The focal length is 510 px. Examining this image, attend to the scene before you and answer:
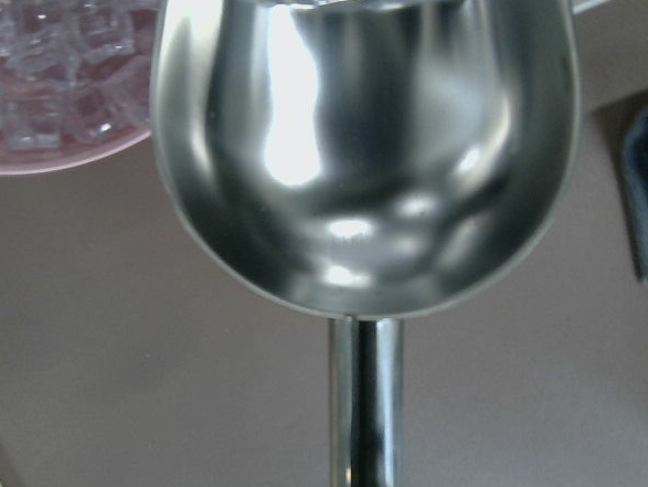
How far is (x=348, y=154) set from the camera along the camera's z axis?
0.437 ft

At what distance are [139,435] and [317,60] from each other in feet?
0.827

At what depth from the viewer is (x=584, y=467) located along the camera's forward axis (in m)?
0.316

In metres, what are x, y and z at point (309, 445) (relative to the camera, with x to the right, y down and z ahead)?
(-0.009, 0.120, 0.303)

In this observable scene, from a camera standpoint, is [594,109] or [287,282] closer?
[287,282]

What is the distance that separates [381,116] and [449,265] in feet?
0.140

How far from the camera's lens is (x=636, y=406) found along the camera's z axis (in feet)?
1.025

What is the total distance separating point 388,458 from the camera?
0.108 m

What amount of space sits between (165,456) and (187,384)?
0.046 m

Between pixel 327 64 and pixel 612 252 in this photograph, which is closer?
pixel 327 64

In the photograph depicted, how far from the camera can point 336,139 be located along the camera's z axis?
133mm

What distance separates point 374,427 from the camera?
0.351 feet

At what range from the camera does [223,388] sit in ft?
0.971

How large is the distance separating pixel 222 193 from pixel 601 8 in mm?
257

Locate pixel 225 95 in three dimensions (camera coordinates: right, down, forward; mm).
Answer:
(-26, -39, 134)

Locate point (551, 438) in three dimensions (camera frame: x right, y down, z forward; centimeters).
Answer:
(13.8, 11.9, 31.2)

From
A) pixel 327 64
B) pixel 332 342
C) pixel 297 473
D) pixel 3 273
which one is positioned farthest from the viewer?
pixel 297 473

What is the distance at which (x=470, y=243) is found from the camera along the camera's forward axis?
13.4 centimetres

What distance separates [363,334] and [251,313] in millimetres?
191

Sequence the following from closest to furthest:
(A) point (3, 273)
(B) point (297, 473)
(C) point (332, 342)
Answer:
(C) point (332, 342) < (A) point (3, 273) < (B) point (297, 473)

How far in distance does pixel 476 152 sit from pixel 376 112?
0.093 feet

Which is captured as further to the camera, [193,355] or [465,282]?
[193,355]

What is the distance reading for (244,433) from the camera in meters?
0.300
